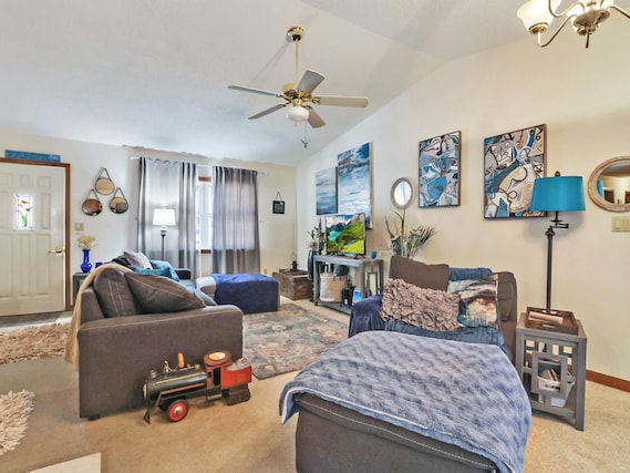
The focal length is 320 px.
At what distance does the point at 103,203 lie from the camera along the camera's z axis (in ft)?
15.5

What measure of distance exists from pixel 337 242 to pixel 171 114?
278 centimetres

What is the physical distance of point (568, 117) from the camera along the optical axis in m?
2.72

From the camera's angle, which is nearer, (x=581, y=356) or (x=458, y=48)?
(x=581, y=356)

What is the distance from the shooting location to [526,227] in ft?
9.85

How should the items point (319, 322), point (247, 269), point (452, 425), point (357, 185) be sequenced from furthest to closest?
point (247, 269)
point (357, 185)
point (319, 322)
point (452, 425)

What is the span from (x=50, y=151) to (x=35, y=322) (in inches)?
90.4

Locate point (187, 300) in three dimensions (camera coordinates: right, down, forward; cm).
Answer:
(-89, 45, 223)

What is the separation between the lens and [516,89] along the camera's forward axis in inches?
119

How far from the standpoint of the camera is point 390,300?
2588 millimetres

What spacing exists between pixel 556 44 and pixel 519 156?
931 mm

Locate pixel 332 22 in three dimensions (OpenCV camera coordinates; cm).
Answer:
(15, -186, 281)

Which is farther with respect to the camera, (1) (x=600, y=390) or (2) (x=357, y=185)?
(2) (x=357, y=185)

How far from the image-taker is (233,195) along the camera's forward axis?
5.67 metres

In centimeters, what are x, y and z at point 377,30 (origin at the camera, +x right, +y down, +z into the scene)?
(56, -187, 293)

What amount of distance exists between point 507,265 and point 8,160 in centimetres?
609

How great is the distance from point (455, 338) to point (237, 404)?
1.56 meters

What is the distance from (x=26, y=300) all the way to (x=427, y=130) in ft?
18.6

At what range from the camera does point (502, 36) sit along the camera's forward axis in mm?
2923

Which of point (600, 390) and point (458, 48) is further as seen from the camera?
point (458, 48)

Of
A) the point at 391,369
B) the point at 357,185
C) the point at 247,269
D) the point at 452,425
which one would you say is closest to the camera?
the point at 452,425

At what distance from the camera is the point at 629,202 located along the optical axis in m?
2.44

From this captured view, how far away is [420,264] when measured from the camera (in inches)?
109
